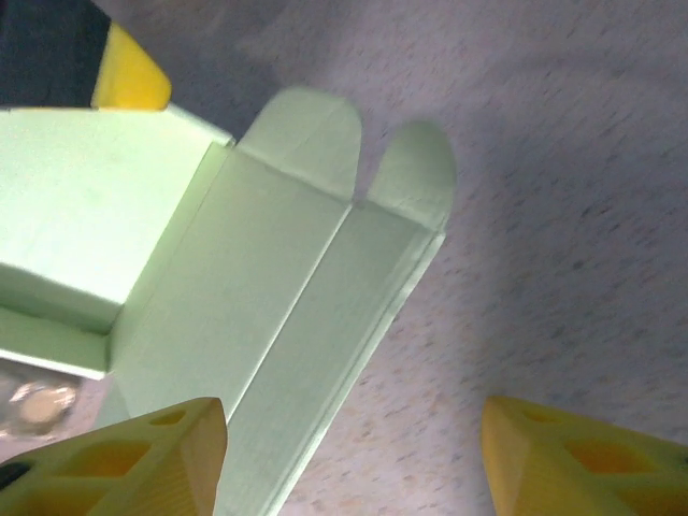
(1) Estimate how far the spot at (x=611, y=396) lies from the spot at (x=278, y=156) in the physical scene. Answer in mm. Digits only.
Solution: 186
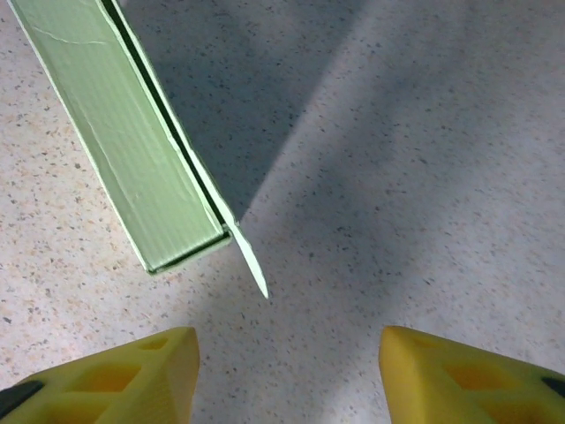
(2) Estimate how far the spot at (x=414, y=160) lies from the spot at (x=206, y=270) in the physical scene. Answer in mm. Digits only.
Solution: 195
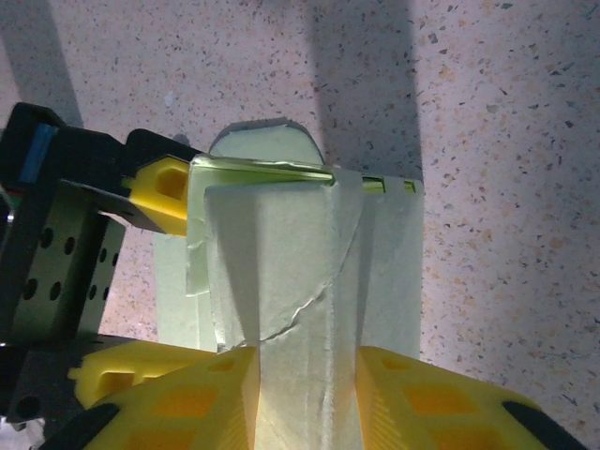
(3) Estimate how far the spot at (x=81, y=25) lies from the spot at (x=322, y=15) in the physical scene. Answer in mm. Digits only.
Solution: 213
